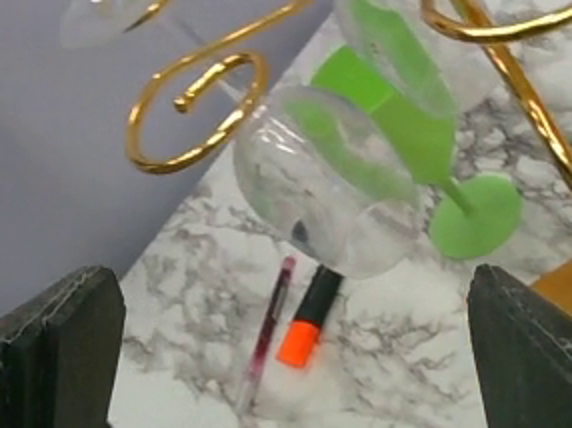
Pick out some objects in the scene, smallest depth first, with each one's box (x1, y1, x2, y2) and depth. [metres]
1. clear wine glass: [234, 86, 420, 278]; 0.340 m
2. orange highlighter: [276, 266, 342, 368]; 0.611 m
3. red pen: [236, 256, 296, 412]; 0.638 m

